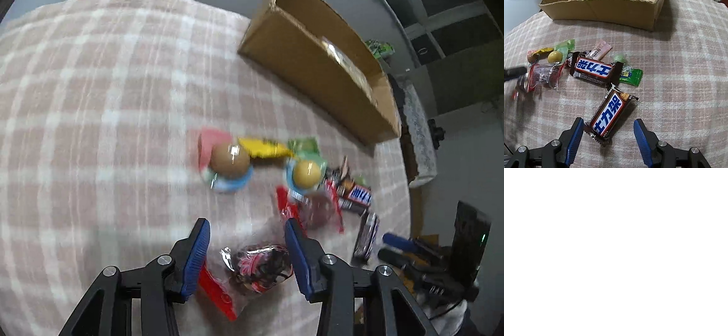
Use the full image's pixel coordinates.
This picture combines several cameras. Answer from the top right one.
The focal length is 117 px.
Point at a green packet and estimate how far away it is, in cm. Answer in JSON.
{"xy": [631, 77], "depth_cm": 15.4}
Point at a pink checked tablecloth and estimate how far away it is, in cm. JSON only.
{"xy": [692, 65], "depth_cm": 13.8}
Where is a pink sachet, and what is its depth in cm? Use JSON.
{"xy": [599, 51], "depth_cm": 17.7}
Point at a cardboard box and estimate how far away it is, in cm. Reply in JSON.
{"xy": [607, 8], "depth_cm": 14.7}
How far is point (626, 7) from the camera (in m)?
0.130
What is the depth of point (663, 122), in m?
0.135
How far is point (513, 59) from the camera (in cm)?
25.5
